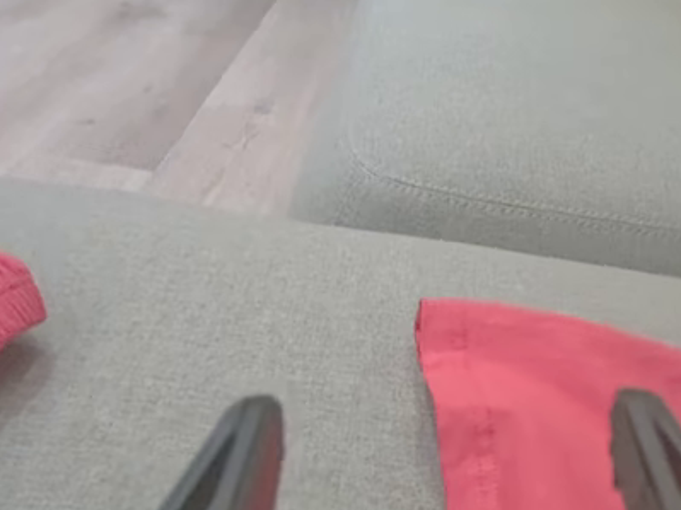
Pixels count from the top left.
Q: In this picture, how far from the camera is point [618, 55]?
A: about 808 millimeters
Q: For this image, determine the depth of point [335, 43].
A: about 2078 millimeters
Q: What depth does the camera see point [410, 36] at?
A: about 836 millimeters
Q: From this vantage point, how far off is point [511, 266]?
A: about 417 millimeters
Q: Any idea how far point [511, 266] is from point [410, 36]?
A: about 472 millimeters
